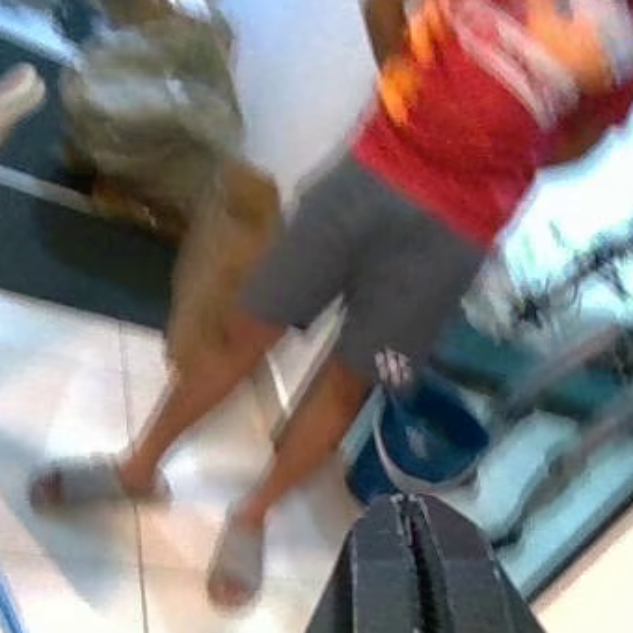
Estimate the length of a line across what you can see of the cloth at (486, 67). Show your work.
True size ≈ 32.4 cm
Edges: (410, 25), (589, 124)
Apparent size = √((589 − 410)² + (124 − 25)²) = 205 px
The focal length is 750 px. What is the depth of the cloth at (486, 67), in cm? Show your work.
Depth = focal length × true size ÷ apparent size = 750 × 32.4 ÷ 205 = 118.5 cm
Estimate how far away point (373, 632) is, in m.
0.08
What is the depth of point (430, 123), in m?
1.14
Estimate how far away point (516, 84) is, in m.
1.12
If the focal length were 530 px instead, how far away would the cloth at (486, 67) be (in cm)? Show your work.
Depth = focal length × true size ÷ apparent size = 530 × 32.4 ÷ 205 = 83.8 cm
